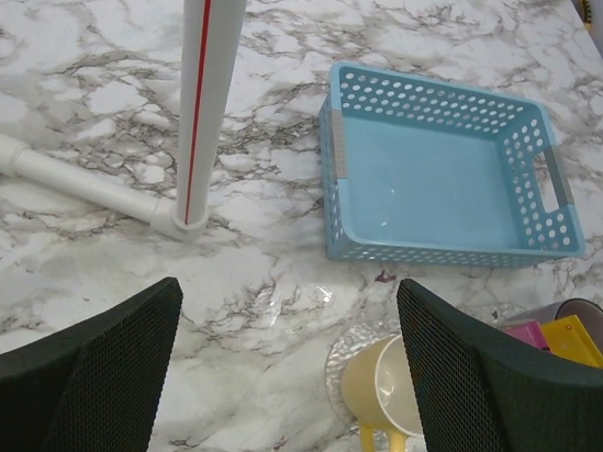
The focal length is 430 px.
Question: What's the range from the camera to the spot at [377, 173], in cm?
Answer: The depth is 52.8 cm.

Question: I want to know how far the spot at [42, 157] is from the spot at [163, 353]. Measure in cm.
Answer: My estimate is 33.8 cm.

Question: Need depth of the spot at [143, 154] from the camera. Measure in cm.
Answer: 45.2 cm.

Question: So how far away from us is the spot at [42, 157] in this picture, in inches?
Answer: The spot at [42, 157] sits about 15.4 in away.

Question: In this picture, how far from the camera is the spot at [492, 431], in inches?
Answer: 2.9 in.

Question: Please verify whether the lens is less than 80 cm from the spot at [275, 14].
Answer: yes

